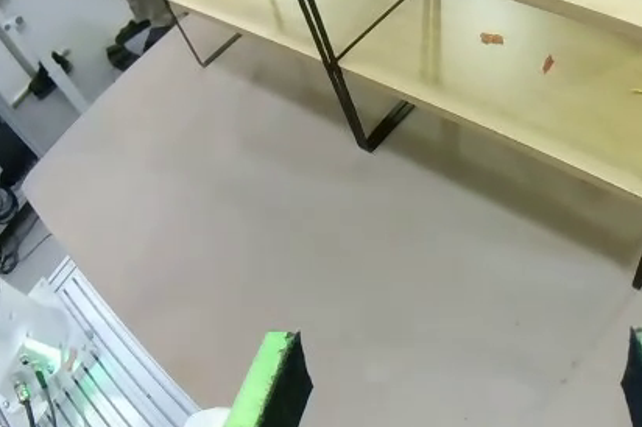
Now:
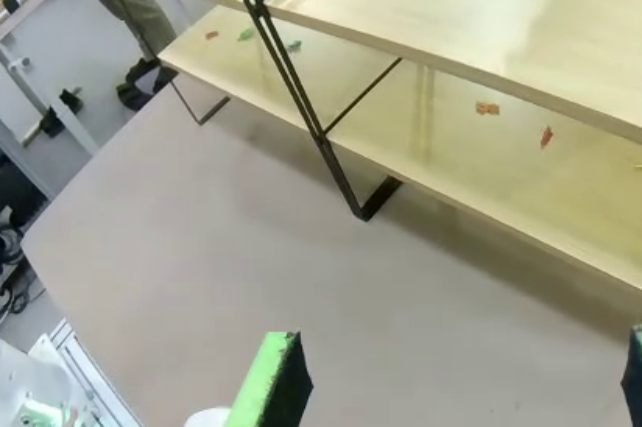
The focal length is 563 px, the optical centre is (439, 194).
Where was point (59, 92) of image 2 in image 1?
[50, 53]
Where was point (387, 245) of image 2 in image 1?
[390, 176]
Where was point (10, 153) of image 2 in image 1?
[2, 112]
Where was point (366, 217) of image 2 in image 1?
[371, 148]
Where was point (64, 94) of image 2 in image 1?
[54, 55]
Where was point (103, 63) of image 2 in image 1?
[93, 24]
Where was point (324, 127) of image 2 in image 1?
[337, 54]
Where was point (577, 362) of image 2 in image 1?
[574, 280]
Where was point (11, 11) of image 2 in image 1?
out of view
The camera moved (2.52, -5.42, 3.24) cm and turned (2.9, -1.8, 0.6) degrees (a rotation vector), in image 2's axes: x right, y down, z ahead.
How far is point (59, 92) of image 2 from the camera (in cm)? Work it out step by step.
Match in image 1: (50, 53)
Lens distortion: too large to triangulate
Depth ≈ 275.5 cm
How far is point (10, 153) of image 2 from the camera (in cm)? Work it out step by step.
Match in image 1: (2, 112)
Lens distortion: too large to triangulate
Depth ≈ 175.9 cm
